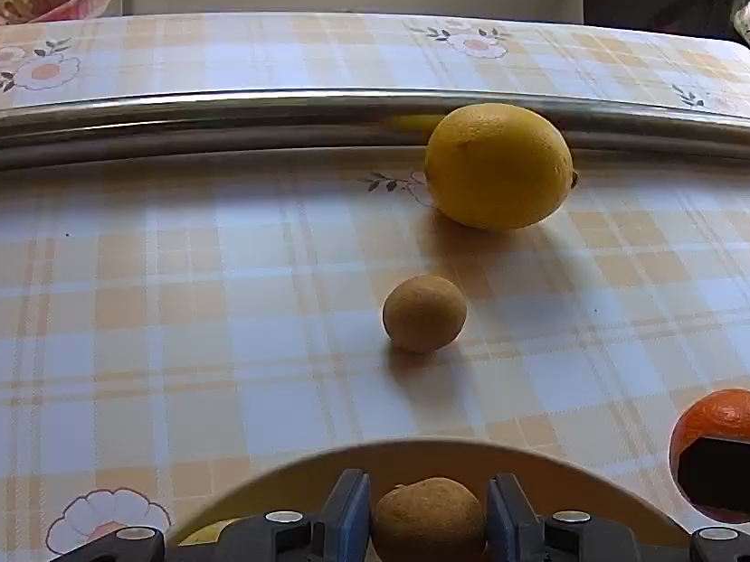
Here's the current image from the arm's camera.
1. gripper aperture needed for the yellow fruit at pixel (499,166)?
6.1 cm
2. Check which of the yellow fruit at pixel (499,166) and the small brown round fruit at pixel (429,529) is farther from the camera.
the yellow fruit
